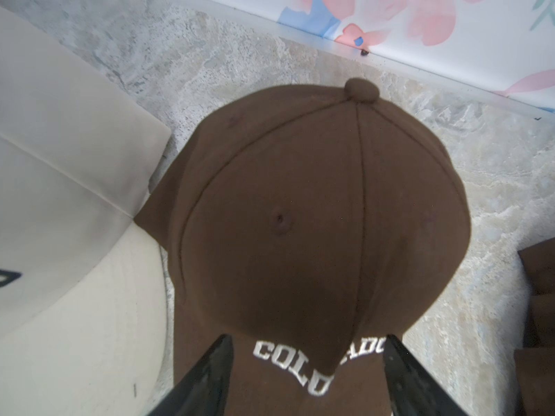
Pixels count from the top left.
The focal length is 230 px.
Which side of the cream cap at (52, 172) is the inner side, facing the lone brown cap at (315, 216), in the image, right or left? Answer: Right
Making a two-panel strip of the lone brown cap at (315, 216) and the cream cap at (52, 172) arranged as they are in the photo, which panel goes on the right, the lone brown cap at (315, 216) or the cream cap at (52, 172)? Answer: The lone brown cap
